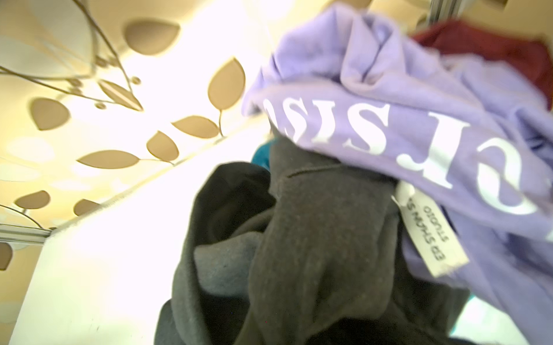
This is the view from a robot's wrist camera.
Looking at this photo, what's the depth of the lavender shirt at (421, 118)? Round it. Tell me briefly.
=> 9 cm from the camera.
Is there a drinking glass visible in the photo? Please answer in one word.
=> No
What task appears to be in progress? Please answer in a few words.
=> Sorting or handling clothes
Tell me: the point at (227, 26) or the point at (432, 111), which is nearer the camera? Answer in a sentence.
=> The point at (432, 111) is nearer the lens.
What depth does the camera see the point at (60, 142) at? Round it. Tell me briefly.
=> 37 cm or so.
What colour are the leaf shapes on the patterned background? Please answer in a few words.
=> Brownish tan
